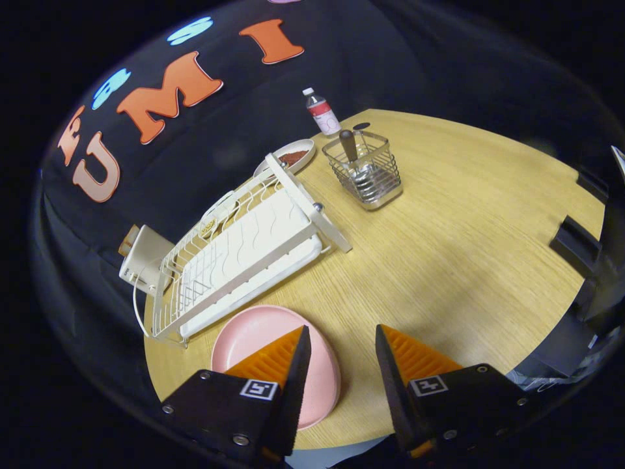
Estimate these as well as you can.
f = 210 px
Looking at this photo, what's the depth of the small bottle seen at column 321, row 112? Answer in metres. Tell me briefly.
The camera is 0.476 metres from the small bottle seen at column 321, row 112.
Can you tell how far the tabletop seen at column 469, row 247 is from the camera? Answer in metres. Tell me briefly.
0.190 metres.
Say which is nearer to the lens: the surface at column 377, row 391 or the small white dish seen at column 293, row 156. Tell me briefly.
Closer: the surface at column 377, row 391
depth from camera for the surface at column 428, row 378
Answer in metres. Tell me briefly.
Approximately 0.059 metres.
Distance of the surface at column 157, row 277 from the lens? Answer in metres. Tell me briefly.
Roughly 0.463 metres.
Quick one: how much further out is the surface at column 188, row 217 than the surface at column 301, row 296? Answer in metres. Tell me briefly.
0.483 metres farther.
